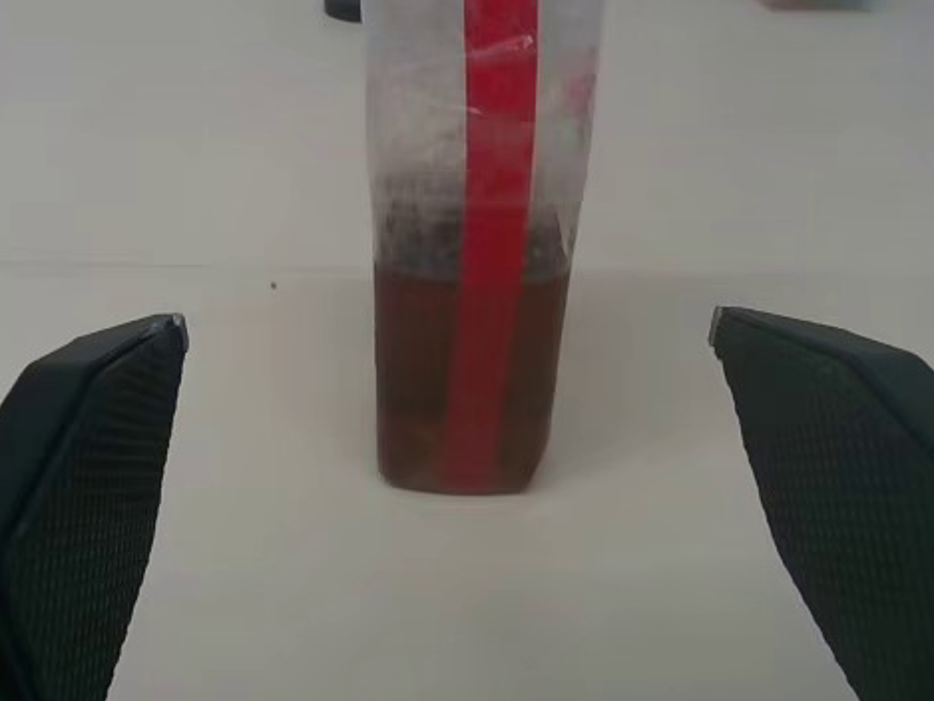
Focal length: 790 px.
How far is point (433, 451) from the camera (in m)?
0.186
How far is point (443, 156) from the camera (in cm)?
15.0
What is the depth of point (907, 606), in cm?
6.6
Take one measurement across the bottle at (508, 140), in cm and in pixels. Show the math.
Physical size ~ 4.3 cm
Opposite edges: (369, 140), (590, 140)
Size in the image = 590 - 369 = 221 px
